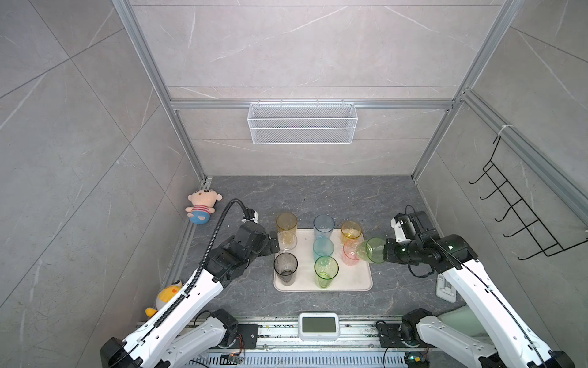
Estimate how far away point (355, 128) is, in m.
0.90
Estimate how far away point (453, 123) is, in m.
1.00
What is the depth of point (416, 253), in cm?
56.0
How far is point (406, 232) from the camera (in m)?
0.58
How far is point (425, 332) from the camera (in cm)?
61.0
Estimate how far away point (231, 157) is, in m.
1.17
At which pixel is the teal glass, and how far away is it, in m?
(321, 247), 0.963 m
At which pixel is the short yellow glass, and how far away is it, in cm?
(352, 230), 95.6 cm
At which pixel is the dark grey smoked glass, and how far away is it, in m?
(285, 269), 0.887 m
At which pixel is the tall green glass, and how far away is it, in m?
(325, 269), 0.767 m
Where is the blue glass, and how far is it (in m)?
(324, 224), 0.865 m
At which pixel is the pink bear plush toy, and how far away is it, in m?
(203, 201), 1.038 m
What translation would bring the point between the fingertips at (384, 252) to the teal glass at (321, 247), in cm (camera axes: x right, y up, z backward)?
-18.7, -3.3, -22.0
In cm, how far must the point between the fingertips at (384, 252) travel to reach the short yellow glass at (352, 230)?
22.4
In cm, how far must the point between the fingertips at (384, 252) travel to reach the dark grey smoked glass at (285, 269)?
38.4
